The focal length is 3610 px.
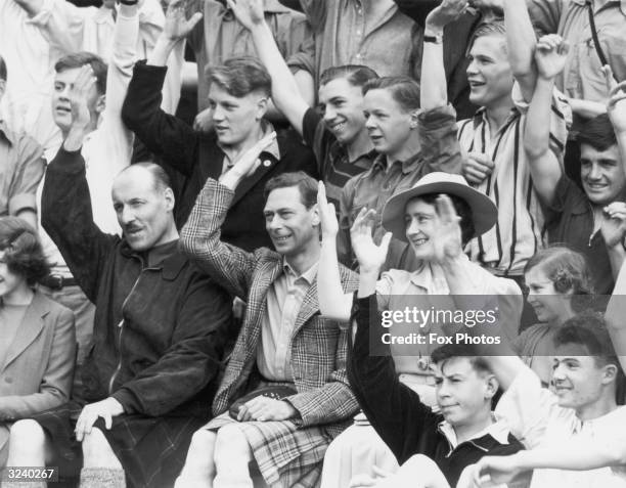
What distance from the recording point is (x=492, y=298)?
12.0 metres

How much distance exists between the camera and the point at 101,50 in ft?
57.4

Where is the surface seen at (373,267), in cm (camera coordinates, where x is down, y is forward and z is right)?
(7, 1141, 19)

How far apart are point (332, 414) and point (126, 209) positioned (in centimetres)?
158

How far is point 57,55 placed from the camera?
17.5 metres

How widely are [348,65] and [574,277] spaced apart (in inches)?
100

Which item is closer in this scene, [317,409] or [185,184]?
[317,409]

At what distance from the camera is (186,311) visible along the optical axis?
45.6ft

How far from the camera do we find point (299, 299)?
13.6 metres

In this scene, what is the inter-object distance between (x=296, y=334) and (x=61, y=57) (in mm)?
3446

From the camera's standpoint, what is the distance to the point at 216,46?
16250 mm

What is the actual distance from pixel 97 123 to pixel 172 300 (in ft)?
8.09

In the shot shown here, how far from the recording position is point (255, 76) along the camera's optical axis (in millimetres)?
14891

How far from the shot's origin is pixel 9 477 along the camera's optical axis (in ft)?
43.8

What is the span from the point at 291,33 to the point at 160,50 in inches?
36.8

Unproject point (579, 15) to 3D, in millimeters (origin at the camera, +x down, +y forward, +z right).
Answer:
(-910, 14398, 1063)

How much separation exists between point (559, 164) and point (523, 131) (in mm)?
240

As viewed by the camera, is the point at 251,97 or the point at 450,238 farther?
the point at 251,97

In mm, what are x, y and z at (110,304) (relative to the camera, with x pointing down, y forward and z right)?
(238, 14227, -796)

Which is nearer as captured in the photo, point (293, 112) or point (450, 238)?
point (450, 238)

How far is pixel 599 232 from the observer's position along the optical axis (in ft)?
42.9
